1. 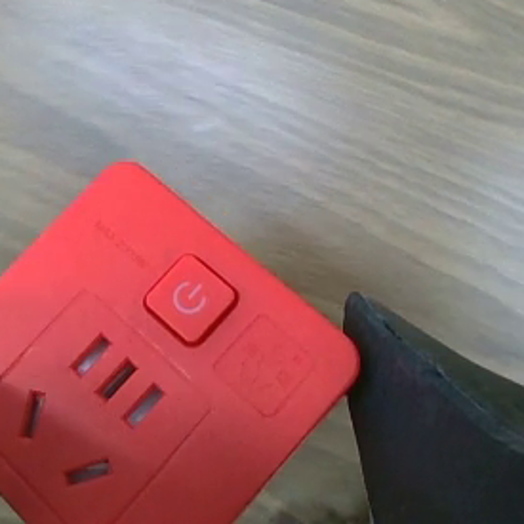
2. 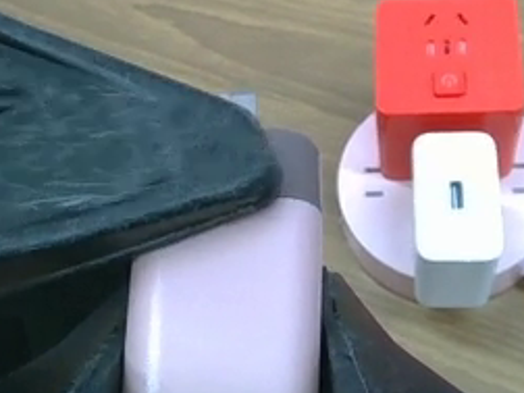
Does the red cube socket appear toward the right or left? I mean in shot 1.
left
